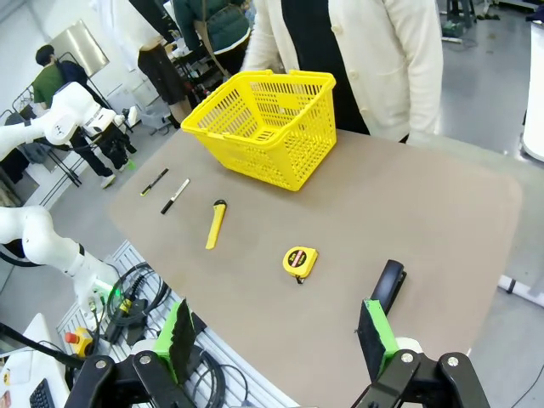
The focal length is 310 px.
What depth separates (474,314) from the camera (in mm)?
395

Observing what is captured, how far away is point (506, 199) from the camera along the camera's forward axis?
0.461 m

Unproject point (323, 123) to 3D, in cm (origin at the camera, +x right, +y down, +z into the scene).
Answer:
(12.8, -20.2, 66.6)

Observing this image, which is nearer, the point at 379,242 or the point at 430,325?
the point at 430,325

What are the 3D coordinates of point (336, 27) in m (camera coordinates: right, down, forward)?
(0.147, -0.391, 0.559)

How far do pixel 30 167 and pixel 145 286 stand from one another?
371.9 cm

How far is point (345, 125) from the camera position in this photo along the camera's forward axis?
0.804m

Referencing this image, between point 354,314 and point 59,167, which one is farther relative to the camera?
point 59,167

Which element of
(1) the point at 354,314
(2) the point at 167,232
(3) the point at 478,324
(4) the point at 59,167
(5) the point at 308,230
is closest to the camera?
(3) the point at 478,324

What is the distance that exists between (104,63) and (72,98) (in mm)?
3535

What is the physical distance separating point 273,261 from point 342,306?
0.197 meters

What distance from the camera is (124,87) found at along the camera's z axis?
3651 mm

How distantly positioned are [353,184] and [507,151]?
4.840ft

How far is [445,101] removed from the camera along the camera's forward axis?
189.3cm

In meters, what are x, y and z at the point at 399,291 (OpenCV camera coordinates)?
(0.230, 0.133, 0.490)

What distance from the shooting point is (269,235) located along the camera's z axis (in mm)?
725

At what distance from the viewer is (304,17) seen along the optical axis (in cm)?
60.8

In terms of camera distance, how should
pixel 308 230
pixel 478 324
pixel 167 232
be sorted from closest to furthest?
pixel 478 324 → pixel 308 230 → pixel 167 232

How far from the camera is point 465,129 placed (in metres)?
1.674

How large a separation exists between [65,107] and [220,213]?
0.538m

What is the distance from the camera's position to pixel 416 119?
62.8 cm

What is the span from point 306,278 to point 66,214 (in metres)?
3.772

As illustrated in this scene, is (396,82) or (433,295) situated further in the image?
(396,82)
